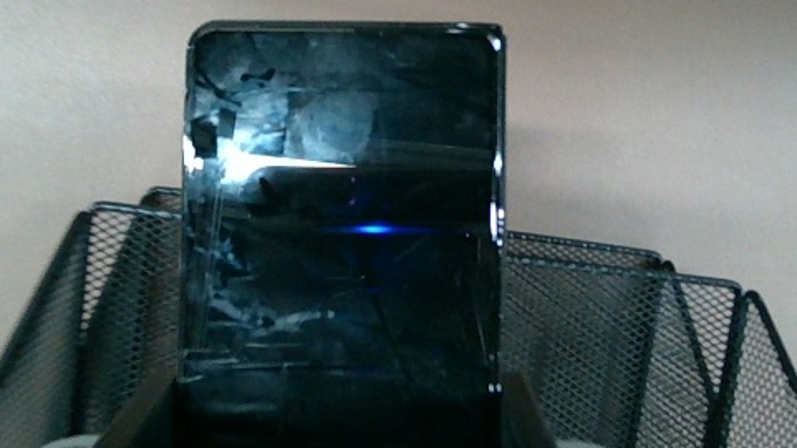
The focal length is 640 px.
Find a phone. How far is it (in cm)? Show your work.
Location: (343, 143)
Edges: (337, 444), (346, 24)
Span in pixels = sqrt((346 - 337)**2 + (444 - 24)**2) = 420 px
Actual span ~ 9.5 cm
Depth = focal length * actual span / span in pixels = 640 * 9.5 / 420 = 14.5 cm
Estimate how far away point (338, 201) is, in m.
0.15
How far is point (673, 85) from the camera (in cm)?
30.9
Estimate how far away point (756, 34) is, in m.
0.31
